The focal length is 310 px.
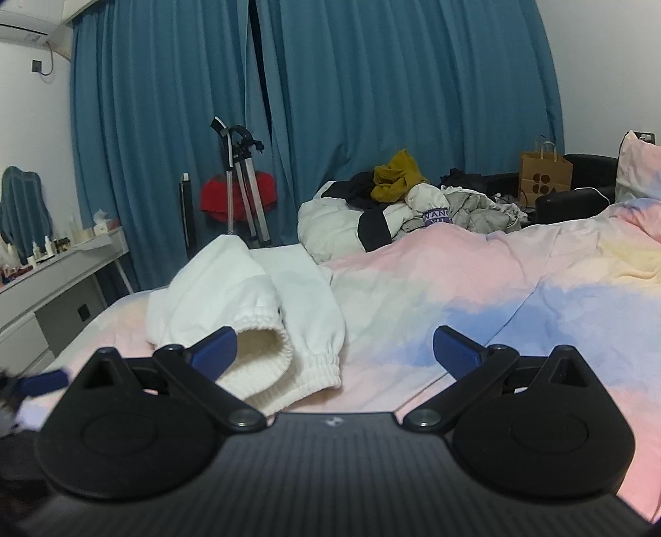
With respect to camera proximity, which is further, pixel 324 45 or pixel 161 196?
pixel 161 196

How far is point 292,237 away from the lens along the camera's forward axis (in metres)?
1.67

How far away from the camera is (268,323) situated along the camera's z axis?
0.957 ft

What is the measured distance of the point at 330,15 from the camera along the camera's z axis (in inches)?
51.25

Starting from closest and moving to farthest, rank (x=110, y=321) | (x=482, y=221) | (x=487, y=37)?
1. (x=110, y=321)
2. (x=482, y=221)
3. (x=487, y=37)

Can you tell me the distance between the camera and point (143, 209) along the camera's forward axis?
5.401 ft

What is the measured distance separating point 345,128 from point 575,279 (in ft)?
4.51

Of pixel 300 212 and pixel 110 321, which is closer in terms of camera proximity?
pixel 110 321

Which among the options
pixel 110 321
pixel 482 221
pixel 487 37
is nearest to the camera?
pixel 110 321

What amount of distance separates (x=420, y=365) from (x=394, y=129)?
1454 mm

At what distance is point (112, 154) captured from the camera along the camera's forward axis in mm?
1518

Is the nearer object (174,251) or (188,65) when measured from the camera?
(188,65)

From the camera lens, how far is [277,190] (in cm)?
162.0

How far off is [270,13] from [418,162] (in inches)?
48.01

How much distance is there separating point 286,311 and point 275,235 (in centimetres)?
129.7

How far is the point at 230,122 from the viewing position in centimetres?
152.1

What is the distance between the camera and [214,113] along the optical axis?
1486 mm

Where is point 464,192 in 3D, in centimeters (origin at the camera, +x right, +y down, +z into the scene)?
(51.4, -28.0, 116.4)

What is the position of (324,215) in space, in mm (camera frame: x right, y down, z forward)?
(-55, -193, 1291)

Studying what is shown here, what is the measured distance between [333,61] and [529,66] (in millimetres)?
1209

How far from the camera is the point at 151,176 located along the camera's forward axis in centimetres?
157.7

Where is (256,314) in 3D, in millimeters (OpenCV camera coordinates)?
(-82, 54, 301)

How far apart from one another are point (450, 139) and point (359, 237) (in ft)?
2.93
